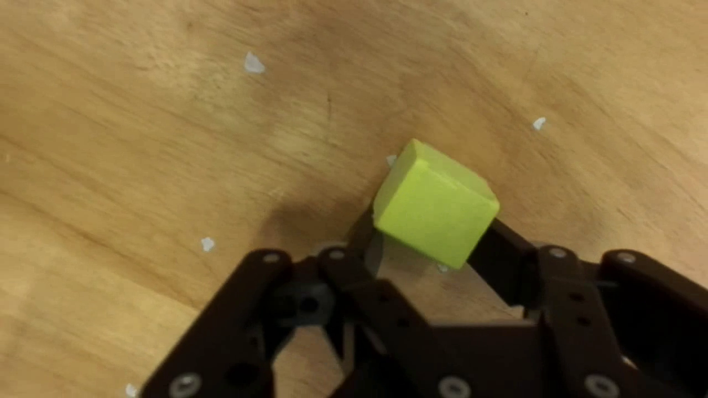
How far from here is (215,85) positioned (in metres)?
0.15

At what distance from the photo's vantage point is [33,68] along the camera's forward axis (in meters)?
0.15

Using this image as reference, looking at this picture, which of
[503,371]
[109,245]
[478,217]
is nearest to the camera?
[503,371]

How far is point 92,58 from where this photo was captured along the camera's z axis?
15.1 cm

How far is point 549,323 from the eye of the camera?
0.09 metres

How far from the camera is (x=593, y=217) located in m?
0.17

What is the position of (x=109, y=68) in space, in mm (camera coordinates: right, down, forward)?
(-92, -49, 152)

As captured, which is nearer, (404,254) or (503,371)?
(503,371)

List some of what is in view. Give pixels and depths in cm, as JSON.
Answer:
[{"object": "bright yellow cube", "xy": [433, 210], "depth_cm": 13.7}]

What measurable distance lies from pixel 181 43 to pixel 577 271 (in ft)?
0.51

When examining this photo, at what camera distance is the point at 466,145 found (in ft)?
0.53

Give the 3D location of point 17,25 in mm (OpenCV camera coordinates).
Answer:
(-123, -64, 148)

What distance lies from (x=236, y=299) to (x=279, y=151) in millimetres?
75

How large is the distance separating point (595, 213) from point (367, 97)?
107 mm

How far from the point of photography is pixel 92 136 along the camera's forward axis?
15.7cm

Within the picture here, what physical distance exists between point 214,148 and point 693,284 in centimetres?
16.4

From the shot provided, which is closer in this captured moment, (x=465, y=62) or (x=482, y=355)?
(x=482, y=355)

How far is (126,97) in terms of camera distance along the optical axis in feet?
0.51
